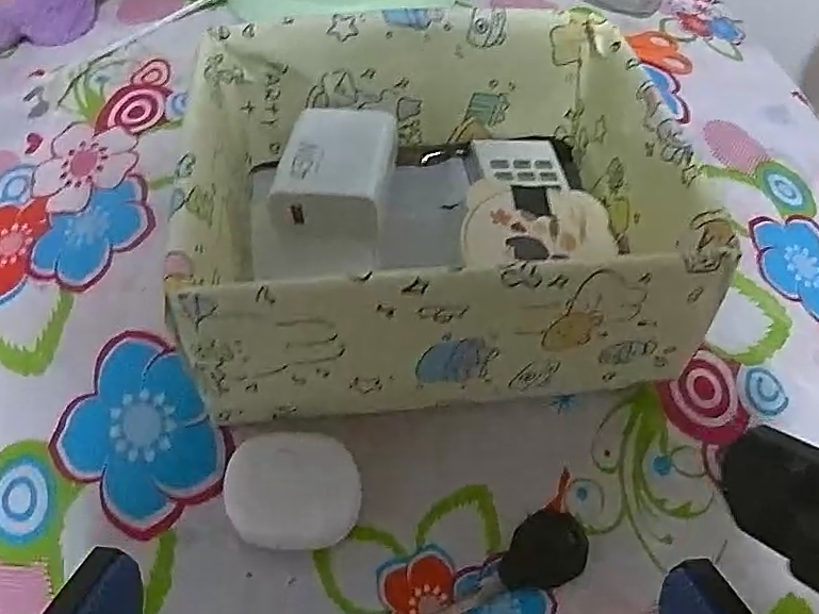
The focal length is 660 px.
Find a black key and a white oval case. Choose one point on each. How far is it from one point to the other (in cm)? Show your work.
Black key: pixel (540, 560), depth ≈ 24.7 cm
White oval case: pixel (292, 491), depth ≈ 24.4 cm
Gap across the image ≈ 10.1 cm
Depth gap = 24.7 − 24.4 = 0.3 cm
Distance = √(gap across the image² + depth gap²) = √(10.1² + 0.3²) = 10.1 cm
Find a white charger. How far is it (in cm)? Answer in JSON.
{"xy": [332, 171], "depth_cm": 25.3}
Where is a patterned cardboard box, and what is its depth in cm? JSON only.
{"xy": [455, 352], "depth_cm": 22.9}
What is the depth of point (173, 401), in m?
0.28
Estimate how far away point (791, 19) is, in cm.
62.1
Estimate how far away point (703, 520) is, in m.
0.26
